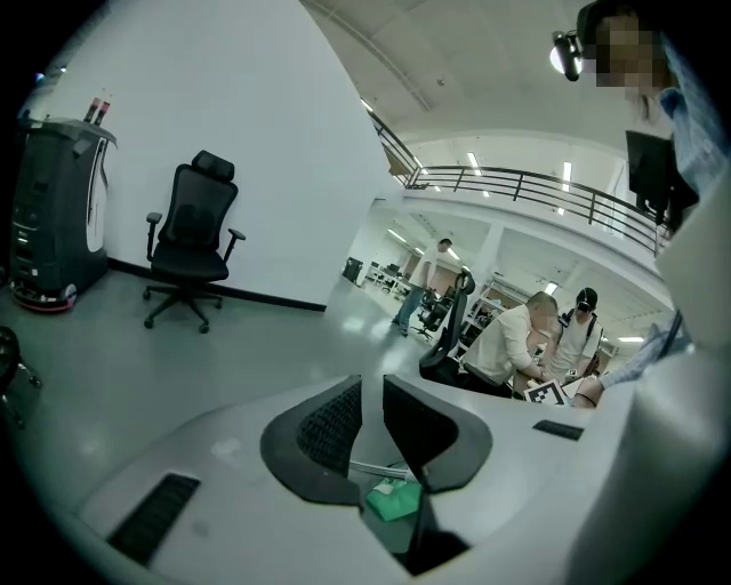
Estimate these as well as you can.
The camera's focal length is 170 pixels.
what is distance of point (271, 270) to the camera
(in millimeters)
1610
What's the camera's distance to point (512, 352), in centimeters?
74.0
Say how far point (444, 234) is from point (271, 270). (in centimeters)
423.5
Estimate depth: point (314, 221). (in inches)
64.7
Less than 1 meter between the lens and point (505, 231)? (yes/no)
No
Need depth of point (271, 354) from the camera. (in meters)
1.136
